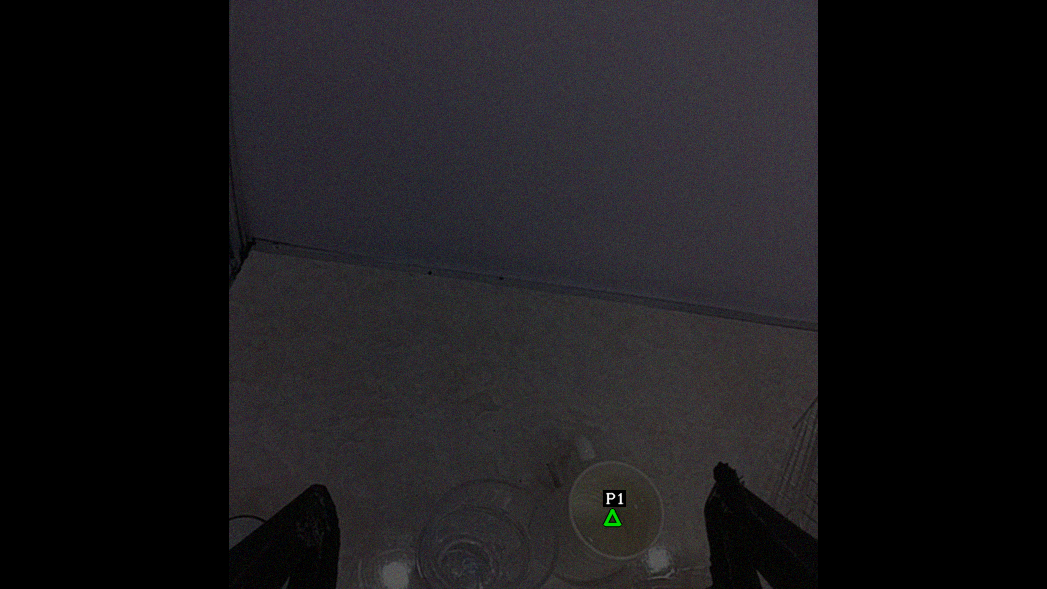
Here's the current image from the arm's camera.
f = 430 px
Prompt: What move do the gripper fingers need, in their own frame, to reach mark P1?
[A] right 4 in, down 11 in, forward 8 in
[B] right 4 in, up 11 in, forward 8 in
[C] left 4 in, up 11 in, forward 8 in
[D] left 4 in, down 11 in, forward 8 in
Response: [A]

